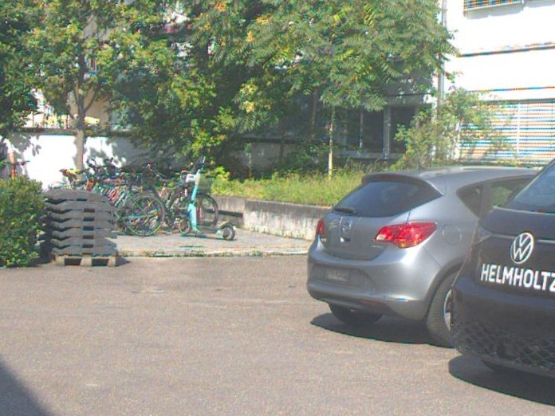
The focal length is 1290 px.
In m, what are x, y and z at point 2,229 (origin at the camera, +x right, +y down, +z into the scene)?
(-3.51, 0.26, 16.59)

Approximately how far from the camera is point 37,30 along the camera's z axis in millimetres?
24901

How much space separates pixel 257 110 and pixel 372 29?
3.16 m

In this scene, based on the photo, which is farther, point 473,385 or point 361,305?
point 361,305

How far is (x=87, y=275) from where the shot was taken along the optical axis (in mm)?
16278

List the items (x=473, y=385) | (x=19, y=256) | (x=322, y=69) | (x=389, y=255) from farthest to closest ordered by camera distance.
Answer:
(x=322, y=69) > (x=19, y=256) > (x=389, y=255) > (x=473, y=385)

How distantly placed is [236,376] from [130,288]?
21.4 feet

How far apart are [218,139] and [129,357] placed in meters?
18.0

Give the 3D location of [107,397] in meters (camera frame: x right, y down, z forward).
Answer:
(-1.04, 1.11, 7.99)

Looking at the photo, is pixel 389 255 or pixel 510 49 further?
pixel 510 49

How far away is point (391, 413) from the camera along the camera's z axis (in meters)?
7.82

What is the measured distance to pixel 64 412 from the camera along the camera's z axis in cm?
749

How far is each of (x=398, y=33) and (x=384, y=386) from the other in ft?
54.9

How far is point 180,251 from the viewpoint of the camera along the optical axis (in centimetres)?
1956

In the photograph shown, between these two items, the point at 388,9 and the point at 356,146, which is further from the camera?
the point at 356,146

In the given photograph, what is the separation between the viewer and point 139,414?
753 centimetres

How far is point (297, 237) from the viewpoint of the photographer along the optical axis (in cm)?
2240

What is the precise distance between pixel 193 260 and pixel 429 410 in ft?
36.2

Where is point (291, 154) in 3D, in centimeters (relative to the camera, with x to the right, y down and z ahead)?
(31, -111, 2784)

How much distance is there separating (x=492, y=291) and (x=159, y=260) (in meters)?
10.7

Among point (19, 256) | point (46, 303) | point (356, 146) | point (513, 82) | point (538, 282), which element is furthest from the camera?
point (356, 146)

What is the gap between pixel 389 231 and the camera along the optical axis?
1089cm

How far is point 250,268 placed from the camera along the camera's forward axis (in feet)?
58.9
